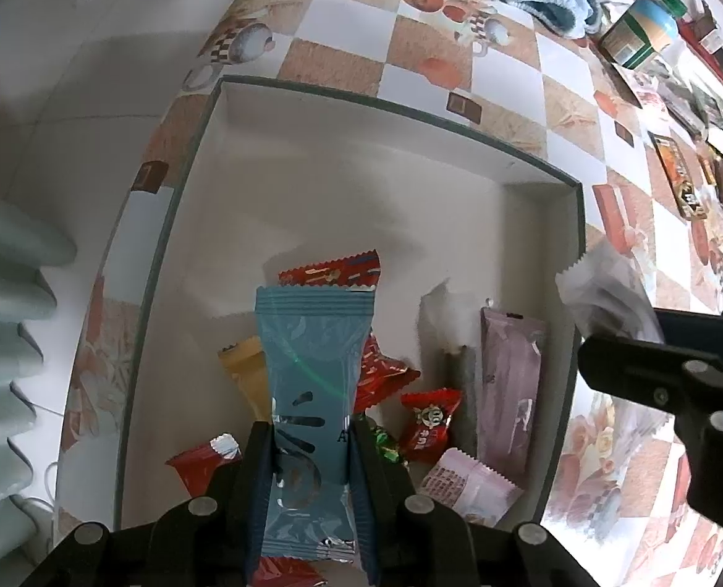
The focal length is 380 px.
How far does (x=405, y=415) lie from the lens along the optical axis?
0.175m

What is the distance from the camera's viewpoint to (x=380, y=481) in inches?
3.27

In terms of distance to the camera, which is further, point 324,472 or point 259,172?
point 259,172

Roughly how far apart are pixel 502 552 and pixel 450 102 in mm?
240

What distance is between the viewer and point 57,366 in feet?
2.013

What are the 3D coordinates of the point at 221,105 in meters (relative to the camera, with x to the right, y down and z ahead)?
(-0.066, -0.097, 0.167)

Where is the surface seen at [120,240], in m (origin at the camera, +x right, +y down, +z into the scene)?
(-0.124, -0.031, 0.171)

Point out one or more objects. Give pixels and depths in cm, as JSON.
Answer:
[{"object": "teal packet", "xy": [311, 387], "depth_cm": 10.6}, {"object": "small red candy", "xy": [426, 421], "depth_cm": 16.0}, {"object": "white box", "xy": [219, 177], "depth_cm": 18.1}]

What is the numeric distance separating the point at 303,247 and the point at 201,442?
106 millimetres

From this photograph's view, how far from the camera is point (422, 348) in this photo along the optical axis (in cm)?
18.6

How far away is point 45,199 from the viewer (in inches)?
26.34

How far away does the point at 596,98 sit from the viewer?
25.9cm

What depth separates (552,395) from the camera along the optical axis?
0.584ft

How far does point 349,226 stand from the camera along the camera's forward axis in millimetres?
190

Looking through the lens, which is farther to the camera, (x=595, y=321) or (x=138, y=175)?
(x=138, y=175)

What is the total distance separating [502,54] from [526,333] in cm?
21.7

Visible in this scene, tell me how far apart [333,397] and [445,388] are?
0.251 feet

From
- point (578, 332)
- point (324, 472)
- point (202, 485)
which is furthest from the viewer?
point (578, 332)
